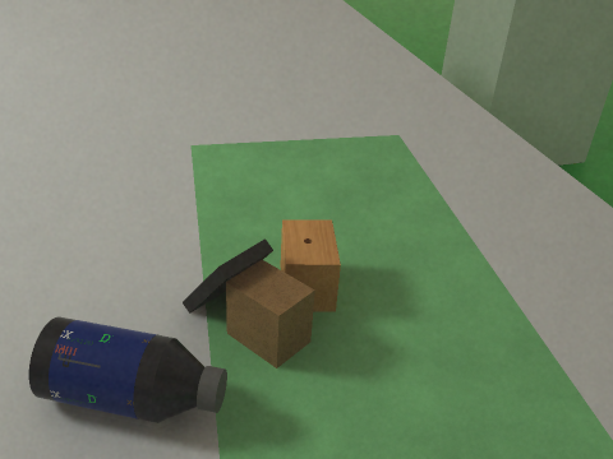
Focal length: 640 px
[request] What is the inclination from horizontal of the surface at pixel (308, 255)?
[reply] around 0 degrees
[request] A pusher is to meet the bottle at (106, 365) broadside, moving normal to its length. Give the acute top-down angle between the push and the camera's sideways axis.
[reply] around 82 degrees
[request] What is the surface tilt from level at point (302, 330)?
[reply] around 90 degrees
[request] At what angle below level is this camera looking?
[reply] around 34 degrees
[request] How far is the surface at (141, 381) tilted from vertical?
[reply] around 41 degrees
